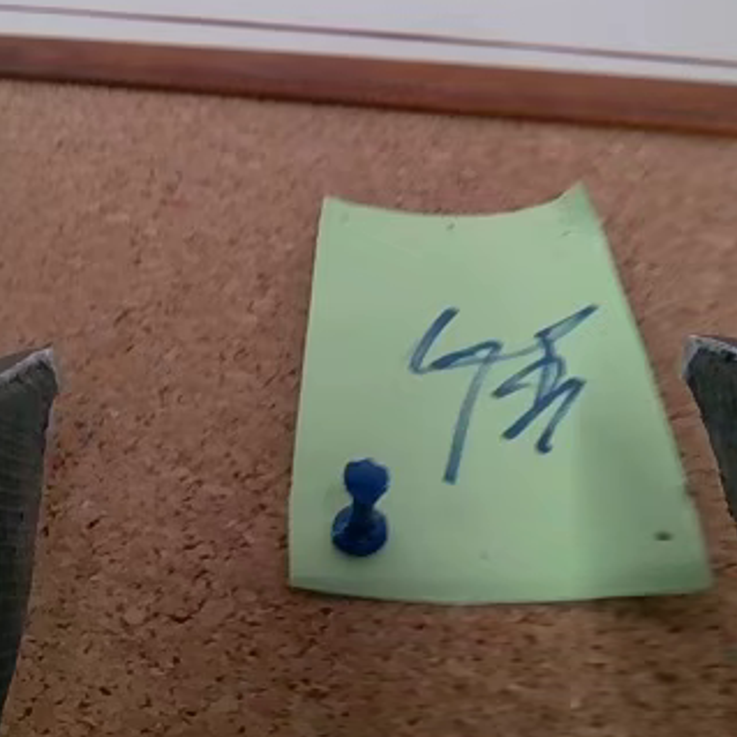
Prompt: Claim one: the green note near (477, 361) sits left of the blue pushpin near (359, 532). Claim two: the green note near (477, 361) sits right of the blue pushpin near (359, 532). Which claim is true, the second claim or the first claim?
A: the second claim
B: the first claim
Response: A

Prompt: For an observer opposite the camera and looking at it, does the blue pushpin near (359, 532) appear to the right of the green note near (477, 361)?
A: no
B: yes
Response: B

